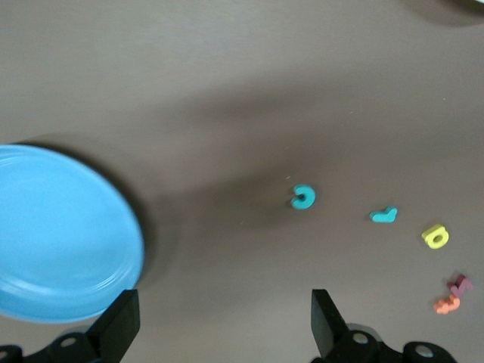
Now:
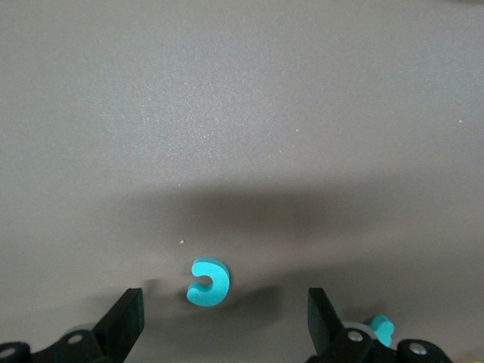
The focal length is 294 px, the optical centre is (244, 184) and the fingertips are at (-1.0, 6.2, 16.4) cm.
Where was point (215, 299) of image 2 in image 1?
[307, 205]
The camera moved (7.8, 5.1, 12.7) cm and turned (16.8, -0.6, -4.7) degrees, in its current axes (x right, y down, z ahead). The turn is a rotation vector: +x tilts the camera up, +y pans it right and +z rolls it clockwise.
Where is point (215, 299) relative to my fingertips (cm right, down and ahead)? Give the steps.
Match in image 1: (307, 205)
Lens distortion: small
With the camera's turn undone = (307, 205) rotated by (-16.8, 0.6, 4.7) degrees = (309, 302)
Parallax in x = 309 - 215 = 94 px
Pixels from centre = 309 - 244 = 65 px
Depth = (focal length * move right - pixels from centre * move ahead) / parallax = (294 * 7.8 - 65 * 12.7) / 94 = (2293.2 - 825.5) / 94 = 1467.7 / 94 = 15.6 cm
Right of the camera = (x - centre x) * depth / focal length = (215 - 244) * 15.6 / 294 = -1.5 cm
Down from the camera = (y - centre y) * depth / focal length = (299 - 184) * 15.6 / 294 = 6.1 cm
From the fingertips = (right, down, depth) - fingertips = (-1.5, 6.1, 15.6) - (-1.0, 6.2, 16.4) = (-0.5, -0.1, -0.8) cm
Is that point where the fingertips would close? yes
